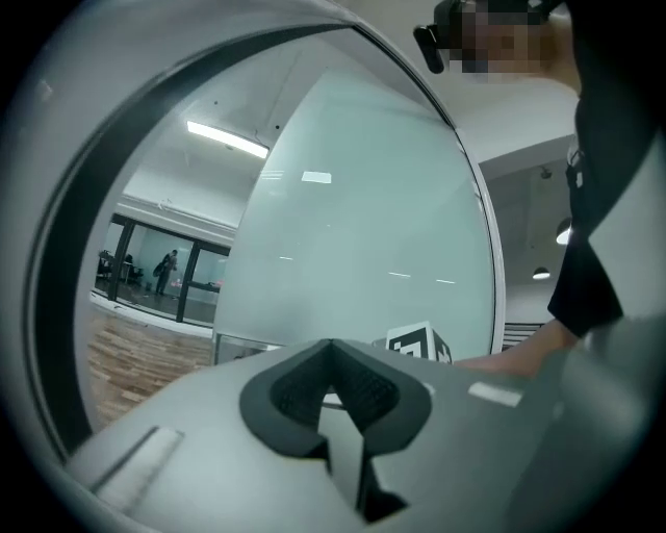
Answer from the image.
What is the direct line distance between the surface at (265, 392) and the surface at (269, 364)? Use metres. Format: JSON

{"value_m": 0.018}

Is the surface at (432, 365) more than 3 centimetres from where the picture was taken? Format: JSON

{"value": true}

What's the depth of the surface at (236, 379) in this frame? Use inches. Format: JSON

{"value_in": 2.1}

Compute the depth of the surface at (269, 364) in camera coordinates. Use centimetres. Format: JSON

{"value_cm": 6.8}

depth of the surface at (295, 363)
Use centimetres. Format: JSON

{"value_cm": 7.2}

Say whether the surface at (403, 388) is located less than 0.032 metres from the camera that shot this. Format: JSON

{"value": false}

